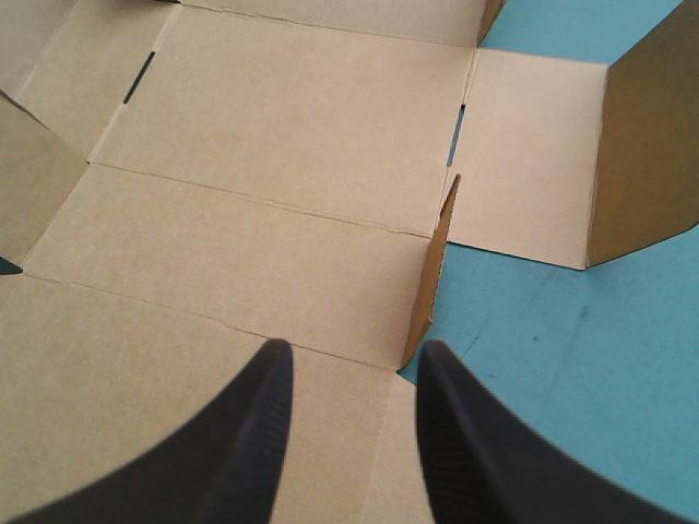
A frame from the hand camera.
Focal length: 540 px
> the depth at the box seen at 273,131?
Roughly 43.4 centimeters
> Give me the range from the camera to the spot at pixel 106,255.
Roughly 39.9 centimeters
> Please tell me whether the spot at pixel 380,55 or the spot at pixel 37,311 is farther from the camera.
The spot at pixel 380,55
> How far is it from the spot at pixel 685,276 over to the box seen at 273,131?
Roughly 31.2 centimeters
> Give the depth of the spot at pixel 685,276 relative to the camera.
Roughly 35.9 centimeters
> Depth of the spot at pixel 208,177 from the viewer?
Roughly 42.1 centimeters
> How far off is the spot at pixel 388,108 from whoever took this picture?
Roughly 43.5 centimeters
